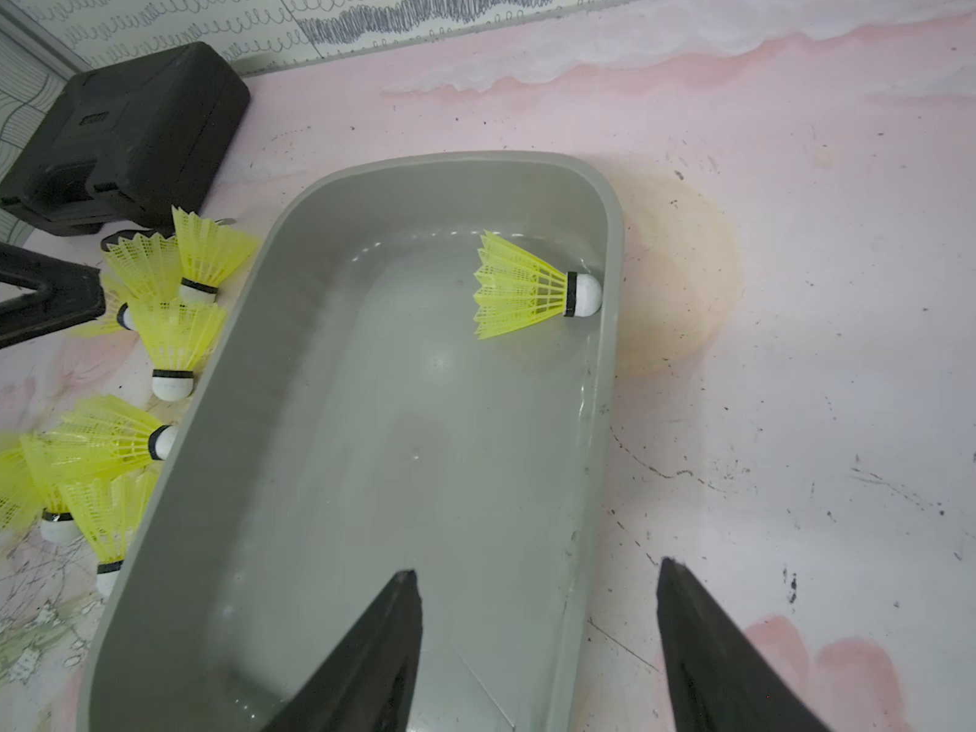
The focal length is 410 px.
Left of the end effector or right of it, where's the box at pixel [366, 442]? left
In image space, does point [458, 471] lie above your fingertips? yes
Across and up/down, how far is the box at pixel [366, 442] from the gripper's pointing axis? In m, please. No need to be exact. 0.12 left, then 0.09 down
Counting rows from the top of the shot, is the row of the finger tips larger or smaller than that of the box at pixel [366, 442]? larger
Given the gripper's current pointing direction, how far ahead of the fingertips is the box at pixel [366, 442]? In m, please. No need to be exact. 0.17
